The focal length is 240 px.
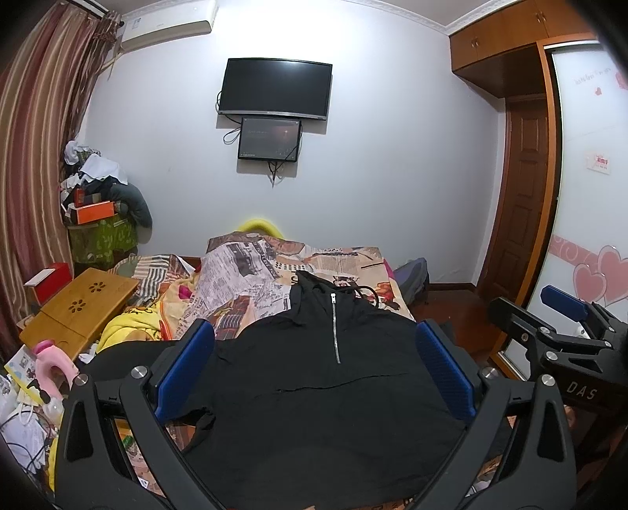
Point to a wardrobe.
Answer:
(589, 196)

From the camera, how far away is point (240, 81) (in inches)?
48.56

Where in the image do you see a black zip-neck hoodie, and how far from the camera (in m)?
[314, 392], 0.349 m

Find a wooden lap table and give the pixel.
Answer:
(79, 306)

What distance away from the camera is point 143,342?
0.41 meters

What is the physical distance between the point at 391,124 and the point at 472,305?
1706mm

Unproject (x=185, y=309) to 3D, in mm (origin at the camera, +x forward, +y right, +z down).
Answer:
(638, -390, 168)

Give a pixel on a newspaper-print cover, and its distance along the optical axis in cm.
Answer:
(251,271), 83.0 cm

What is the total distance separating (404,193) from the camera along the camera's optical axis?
5.654ft

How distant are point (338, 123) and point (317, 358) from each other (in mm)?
1530

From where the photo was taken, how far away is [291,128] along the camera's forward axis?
55.04 inches

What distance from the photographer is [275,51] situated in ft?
4.04

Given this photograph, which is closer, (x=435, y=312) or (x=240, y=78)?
(x=240, y=78)

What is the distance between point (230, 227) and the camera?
5.407 feet

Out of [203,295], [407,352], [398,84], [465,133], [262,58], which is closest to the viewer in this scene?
[407,352]

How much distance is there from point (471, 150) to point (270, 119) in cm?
170.9

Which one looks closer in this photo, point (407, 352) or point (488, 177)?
point (407, 352)

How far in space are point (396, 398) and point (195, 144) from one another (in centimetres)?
174.6

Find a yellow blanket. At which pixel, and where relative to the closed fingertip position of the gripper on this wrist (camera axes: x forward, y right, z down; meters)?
[130, 326], offset (0.308, -0.447, 0.141)

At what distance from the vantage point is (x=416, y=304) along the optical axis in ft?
5.80

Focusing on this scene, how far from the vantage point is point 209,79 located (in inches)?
48.78

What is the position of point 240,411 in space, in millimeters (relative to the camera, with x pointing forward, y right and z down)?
(303, -114, 245)
